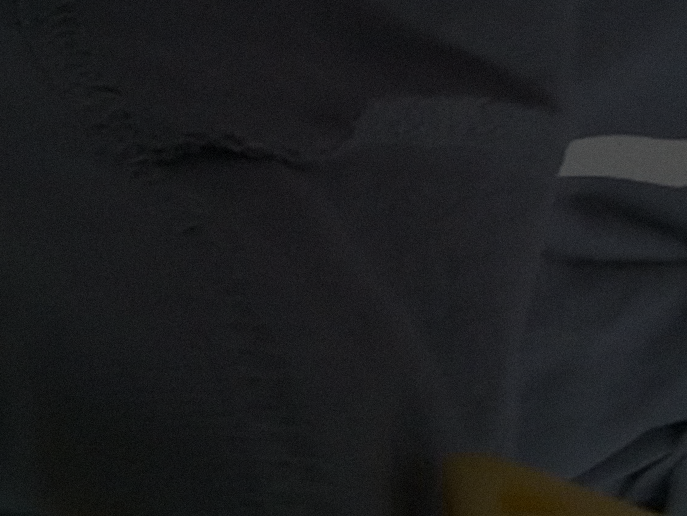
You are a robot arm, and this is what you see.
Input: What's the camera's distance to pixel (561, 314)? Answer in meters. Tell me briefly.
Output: About 0.252 m.
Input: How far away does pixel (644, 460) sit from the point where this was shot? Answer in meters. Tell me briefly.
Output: About 0.282 m from the camera.
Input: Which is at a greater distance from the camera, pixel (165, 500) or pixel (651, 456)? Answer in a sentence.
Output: That's pixel (651, 456).
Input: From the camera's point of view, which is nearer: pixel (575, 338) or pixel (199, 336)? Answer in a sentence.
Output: That would be pixel (199, 336).
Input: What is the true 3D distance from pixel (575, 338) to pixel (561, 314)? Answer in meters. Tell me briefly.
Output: 0.008 m or so.
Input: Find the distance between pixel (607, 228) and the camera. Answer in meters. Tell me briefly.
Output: About 0.259 m from the camera.
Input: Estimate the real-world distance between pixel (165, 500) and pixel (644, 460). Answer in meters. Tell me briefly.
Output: Around 0.236 m, point to point.
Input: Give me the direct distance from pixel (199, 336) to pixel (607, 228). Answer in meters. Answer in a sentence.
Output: My estimate is 0.200 m.
